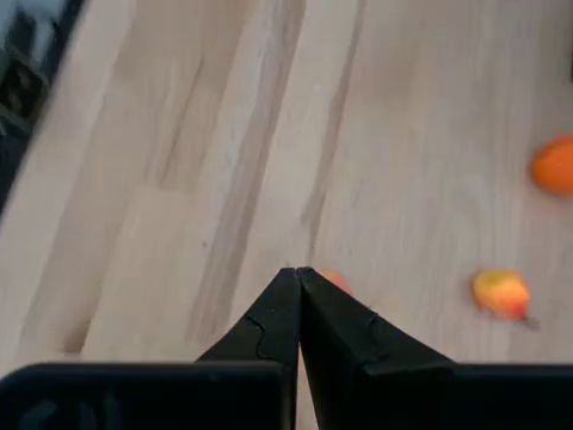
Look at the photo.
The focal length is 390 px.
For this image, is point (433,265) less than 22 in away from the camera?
Yes.
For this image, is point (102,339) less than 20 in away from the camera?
Yes.
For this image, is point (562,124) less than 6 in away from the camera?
No.
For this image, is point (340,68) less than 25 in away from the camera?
Yes.
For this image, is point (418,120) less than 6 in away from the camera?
No.
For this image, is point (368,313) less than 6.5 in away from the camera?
Yes.
